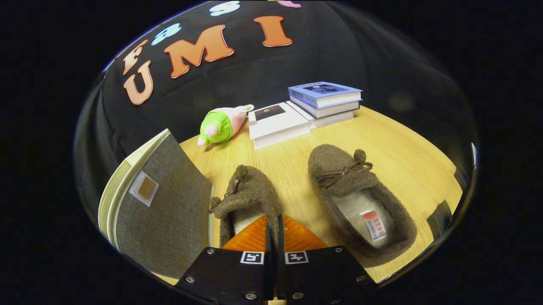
Which is closer: the white book seen at (276, 123), the box seen at (163, 212)?
Closer: the box

Which is closer: pixel (376, 205), pixel (250, 153)?
Closer: pixel (376, 205)

Which is closer: pixel (326, 172), pixel (314, 73)?
Closer: pixel (326, 172)

Which is closer: pixel (331, 121), pixel (222, 217)?
Closer: pixel (222, 217)

If you measured straight from the white book seen at (276, 123) to the box seen at (163, 212) with a ruler, what would you get? Roughly is fine.
Around 0.36 meters.

How far are pixel (211, 174) and pixel (331, 121) from each other? Roughly is fine.
It comes to 0.36 meters.

Along the viewing direction, how far away is pixel (211, 174)? Roughly is fine.
I'd estimate 0.33 meters.

